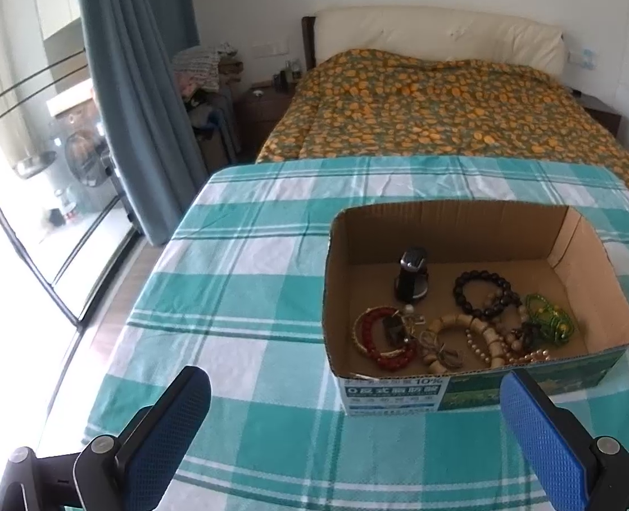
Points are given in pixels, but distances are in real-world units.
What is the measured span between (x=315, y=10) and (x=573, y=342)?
2.353m

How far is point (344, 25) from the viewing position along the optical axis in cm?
182.0

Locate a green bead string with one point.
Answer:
[551,319]

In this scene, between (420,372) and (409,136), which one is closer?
(420,372)

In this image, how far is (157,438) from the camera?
0.245 feet

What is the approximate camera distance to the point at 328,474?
261mm

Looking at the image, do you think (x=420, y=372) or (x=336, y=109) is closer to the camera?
(x=420, y=372)

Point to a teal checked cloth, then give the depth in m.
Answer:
[244, 293], 0.434 m

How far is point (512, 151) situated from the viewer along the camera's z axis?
3.910ft

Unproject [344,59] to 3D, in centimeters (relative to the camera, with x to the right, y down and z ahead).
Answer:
(14.5, -115.1, 180.0)

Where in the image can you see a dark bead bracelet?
(486,293)

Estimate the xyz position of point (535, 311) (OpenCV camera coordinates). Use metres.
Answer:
(0.251, 0.063, 0.335)

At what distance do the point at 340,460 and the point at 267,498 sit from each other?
76 millimetres

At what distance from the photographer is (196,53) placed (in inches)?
77.12

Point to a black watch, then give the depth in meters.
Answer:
(411, 274), 0.340 meters

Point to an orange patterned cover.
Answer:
(447, 108)

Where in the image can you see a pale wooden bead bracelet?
[469,341]

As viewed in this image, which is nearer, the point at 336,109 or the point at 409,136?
the point at 409,136

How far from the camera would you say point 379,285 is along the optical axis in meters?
0.405

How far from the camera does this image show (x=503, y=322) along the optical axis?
0.337 meters

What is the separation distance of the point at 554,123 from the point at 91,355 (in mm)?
2549

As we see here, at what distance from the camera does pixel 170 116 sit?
1.622 meters

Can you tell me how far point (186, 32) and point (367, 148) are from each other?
179.0cm
